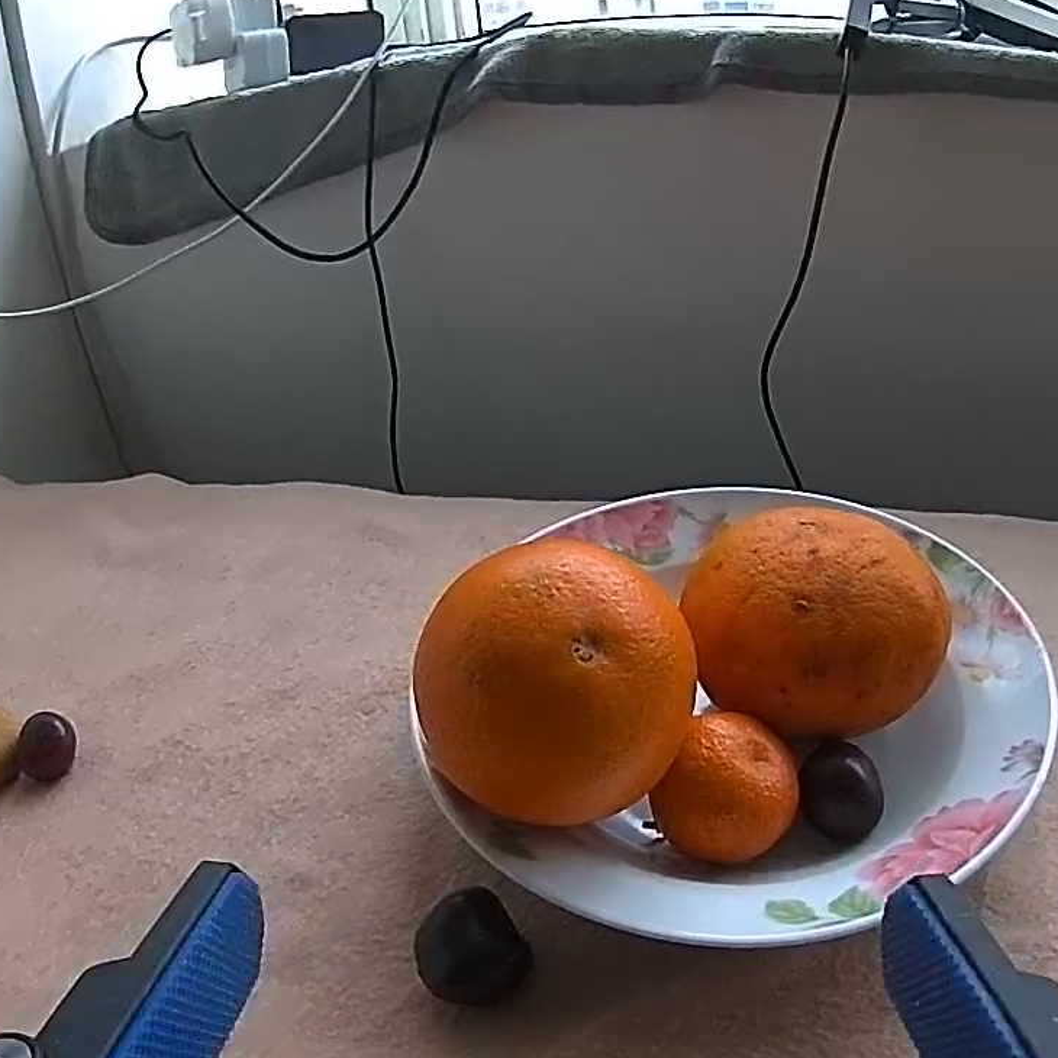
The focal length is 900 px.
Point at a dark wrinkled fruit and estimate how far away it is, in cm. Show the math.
Location: (474, 951)
Endpoints: (437, 903), (498, 999)
Span in pixels = sqrt((498 - 437)**2 + (999 - 903)**2) = 114 px
Actual span ~ 2.6 cm
Depth = focal length * actual span / span in pixels = 900 * 2.6 / 114 = 20.5 cm
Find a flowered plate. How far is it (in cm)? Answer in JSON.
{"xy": [965, 761], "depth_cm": 21.5}
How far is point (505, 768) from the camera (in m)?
0.18
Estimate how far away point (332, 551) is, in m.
0.36
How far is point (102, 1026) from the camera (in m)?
0.07
